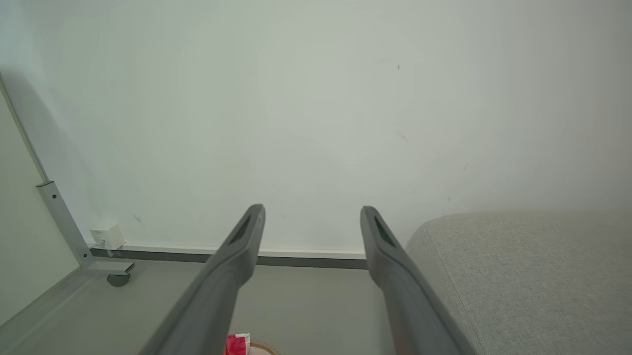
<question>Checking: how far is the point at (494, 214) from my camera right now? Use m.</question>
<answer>0.398</answer>
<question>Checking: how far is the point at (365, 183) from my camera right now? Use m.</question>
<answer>0.672</answer>
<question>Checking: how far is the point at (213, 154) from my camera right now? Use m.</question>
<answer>0.703</answer>
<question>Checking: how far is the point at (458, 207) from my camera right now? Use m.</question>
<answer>0.657</answer>
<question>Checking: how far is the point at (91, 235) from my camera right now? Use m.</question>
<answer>0.897</answer>
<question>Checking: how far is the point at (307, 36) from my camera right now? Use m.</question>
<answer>0.541</answer>
